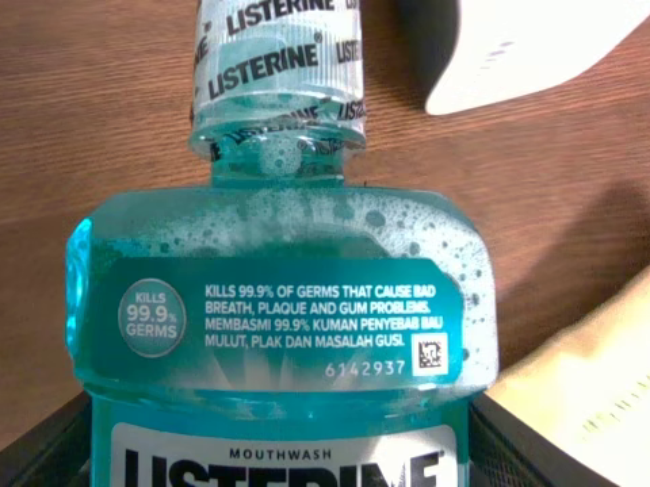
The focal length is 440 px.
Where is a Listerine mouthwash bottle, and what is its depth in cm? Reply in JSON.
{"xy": [280, 330], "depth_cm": 6.2}
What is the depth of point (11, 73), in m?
0.193
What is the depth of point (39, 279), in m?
0.184
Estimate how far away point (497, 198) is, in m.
0.209
